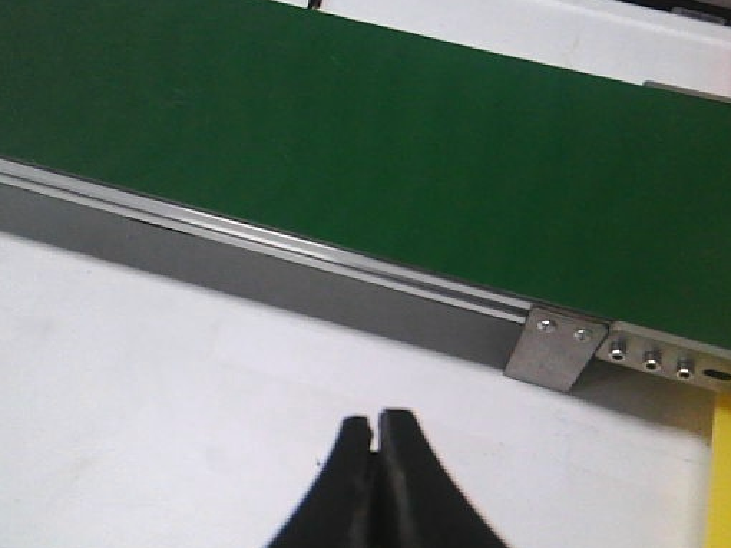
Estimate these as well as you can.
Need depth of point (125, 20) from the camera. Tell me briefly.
Point (125, 20) lies at roughly 38.9 centimeters from the camera.
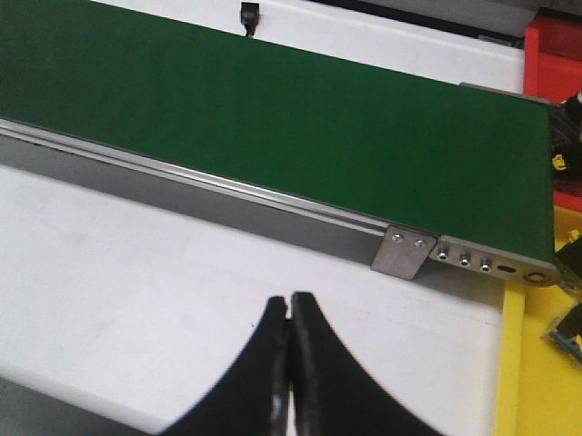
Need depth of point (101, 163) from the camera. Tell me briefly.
Point (101, 163) lies at roughly 34.3 centimeters from the camera.
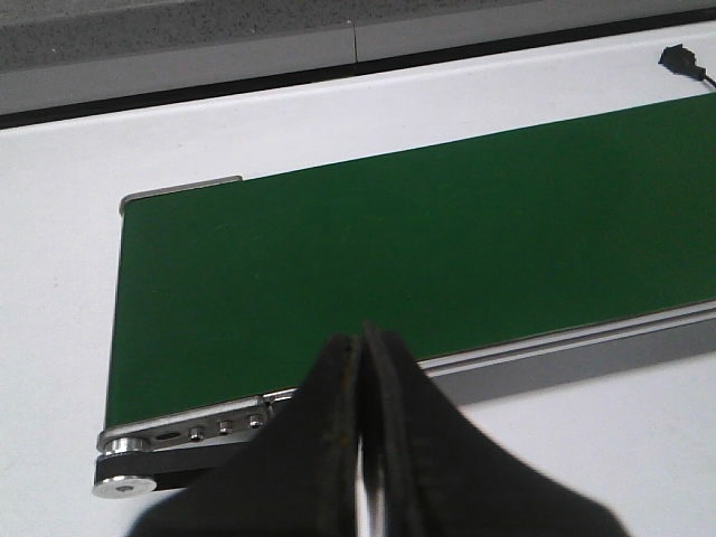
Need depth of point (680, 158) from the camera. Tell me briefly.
Point (680, 158) lies at roughly 35.0 centimeters from the camera.
